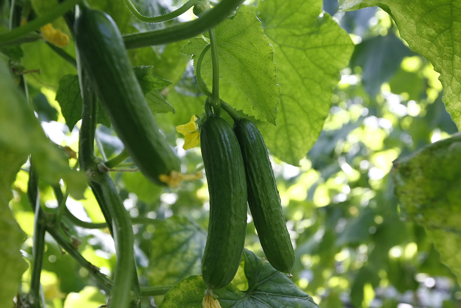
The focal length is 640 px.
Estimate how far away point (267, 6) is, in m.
0.851
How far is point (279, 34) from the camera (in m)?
0.848
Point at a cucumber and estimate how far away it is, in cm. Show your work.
Location: (122, 93)
Edges: (80, 6), (163, 183)
Span in pixels = sqrt((163 - 80)^2 + (183 - 6)^2) = 195 px
Real span: about 14.1 cm
Depth = focal length * real span / span in pixels = 640 * 14.1 / 195 = 46.3 cm
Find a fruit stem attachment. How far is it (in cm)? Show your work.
Location: (215, 73)
Edges: (212, 27), (216, 115)
Span in pixels = sqrt((216 - 212)^2 + (115 - 27)^2) = 88 px
Real span: about 8.3 cm
Depth = focal length * real span / span in pixels = 640 * 8.3 / 88 = 60.4 cm
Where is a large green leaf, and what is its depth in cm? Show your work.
Location: (242, 65)
Edges: (221, 23), (273, 124)
Span in pixels = sqrt((273 - 221)^2 + (124 - 23)^2) = 114 px
Real span: about 11.3 cm
Depth = focal length * real span / span in pixels = 640 * 11.3 / 114 = 63.4 cm
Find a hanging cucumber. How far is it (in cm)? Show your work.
Location: (223, 201)
Edges: (205, 103), (223, 286)
Span in pixels = sqrt((223 - 205)^2 + (286 - 103)^2) = 184 px
Real span: about 15.9 cm
Depth = focal length * real span / span in pixels = 640 * 15.9 / 184 = 55.3 cm
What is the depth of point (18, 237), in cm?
55.4
